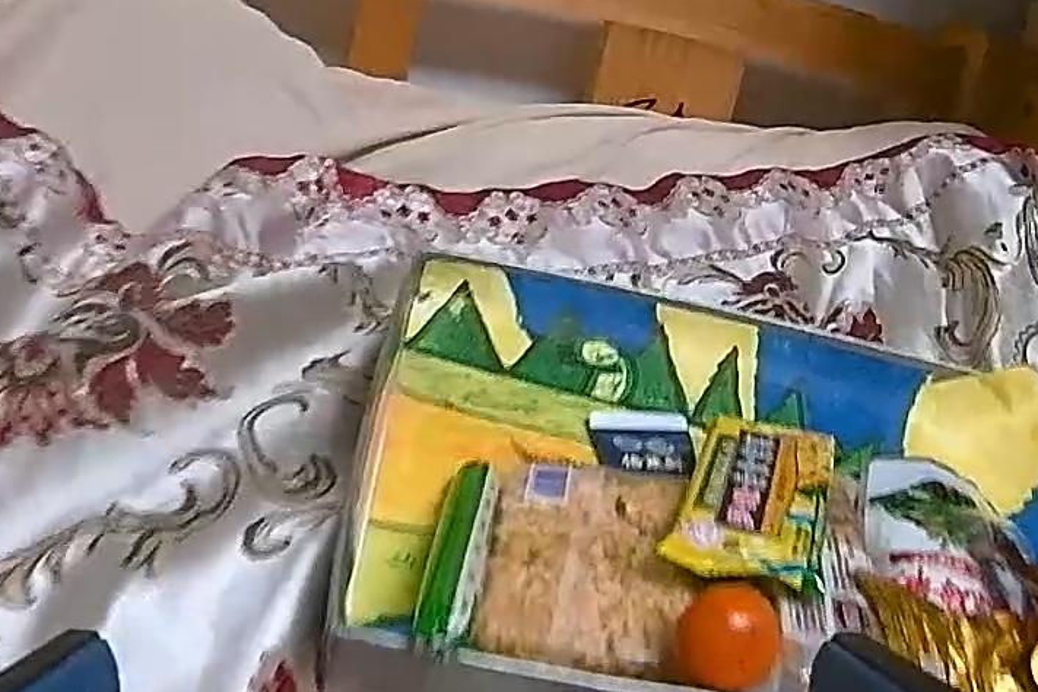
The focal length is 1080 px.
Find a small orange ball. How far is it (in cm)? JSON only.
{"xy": [729, 634], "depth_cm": 31.2}
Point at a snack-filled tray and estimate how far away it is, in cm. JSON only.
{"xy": [615, 516], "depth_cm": 38.8}
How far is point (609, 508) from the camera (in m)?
0.390
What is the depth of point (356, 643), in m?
0.315
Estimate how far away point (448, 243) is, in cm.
66.1
